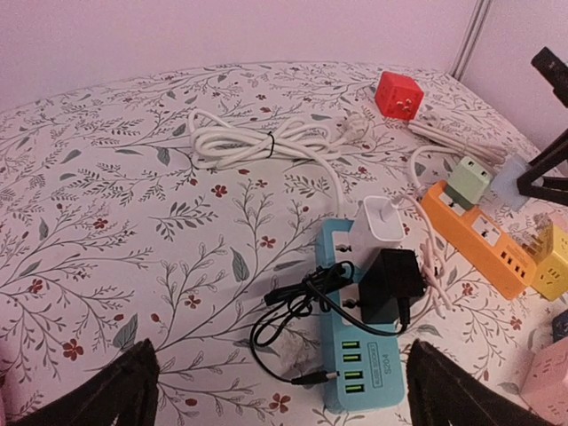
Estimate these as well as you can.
Find the distance between pixel x=454, y=198 and the camera. Reply in plain English.
The camera is separated from pixel x=454, y=198 by 0.299 meters.

How far is pixel x=197, y=392 to pixel x=256, y=37? Reply in plain English.
Going straight from pixel x=197, y=392 to pixel x=256, y=37 covers 0.555 meters.

Range to pixel x=106, y=335? Reply in plain English.
Measured from the camera, pixel x=106, y=335 is 0.195 meters away.

Camera-to-pixel x=197, y=392 range? Reply in plain English.
The camera sees pixel x=197, y=392 at a depth of 0.181 meters.

What distance is there between pixel x=106, y=335 and pixel x=422, y=84? Reply in plain English.
A string stretched from pixel x=106, y=335 to pixel x=422, y=84 would measure 0.730 meters.

